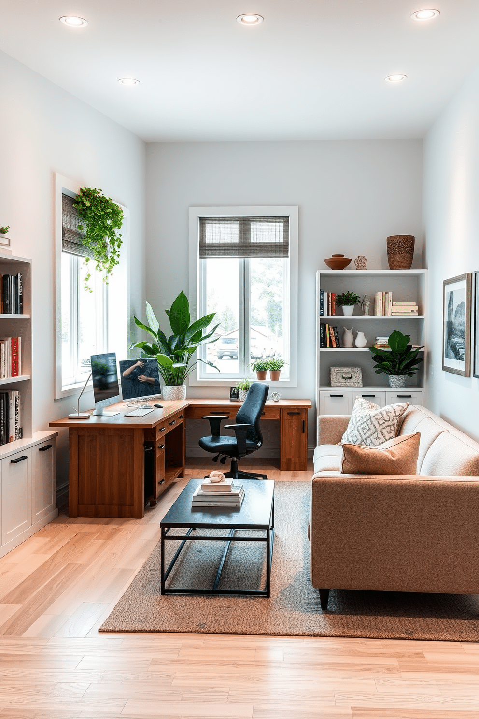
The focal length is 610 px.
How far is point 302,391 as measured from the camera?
6.26 m

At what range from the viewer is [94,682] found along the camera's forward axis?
2.32m

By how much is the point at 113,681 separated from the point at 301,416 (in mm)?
3665

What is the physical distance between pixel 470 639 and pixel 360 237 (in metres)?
4.25

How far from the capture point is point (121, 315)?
5.79 metres

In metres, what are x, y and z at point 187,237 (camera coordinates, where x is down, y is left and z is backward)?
(-1.26, 0.54, -6.32)

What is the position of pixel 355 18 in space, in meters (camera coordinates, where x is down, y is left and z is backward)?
(-1.96, -0.67, -3.52)

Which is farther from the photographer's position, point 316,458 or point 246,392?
point 246,392

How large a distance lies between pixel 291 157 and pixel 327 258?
1.09 meters

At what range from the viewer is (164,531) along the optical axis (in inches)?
122

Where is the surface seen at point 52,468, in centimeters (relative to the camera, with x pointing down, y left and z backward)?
(76, 130, -426)

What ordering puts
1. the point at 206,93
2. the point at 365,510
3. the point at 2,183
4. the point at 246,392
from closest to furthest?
the point at 365,510 < the point at 2,183 < the point at 206,93 < the point at 246,392

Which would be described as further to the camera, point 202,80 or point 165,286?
point 165,286

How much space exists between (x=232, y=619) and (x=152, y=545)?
111cm

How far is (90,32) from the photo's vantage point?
370 centimetres

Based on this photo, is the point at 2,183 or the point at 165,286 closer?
the point at 2,183

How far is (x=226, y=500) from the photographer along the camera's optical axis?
335 cm

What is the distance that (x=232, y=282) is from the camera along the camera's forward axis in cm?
639

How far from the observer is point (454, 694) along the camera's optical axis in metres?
2.26

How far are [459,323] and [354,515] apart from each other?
7.28 ft

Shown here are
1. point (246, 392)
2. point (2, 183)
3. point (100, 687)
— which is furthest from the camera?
point (246, 392)

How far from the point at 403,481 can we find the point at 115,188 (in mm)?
3949

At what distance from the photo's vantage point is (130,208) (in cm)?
589
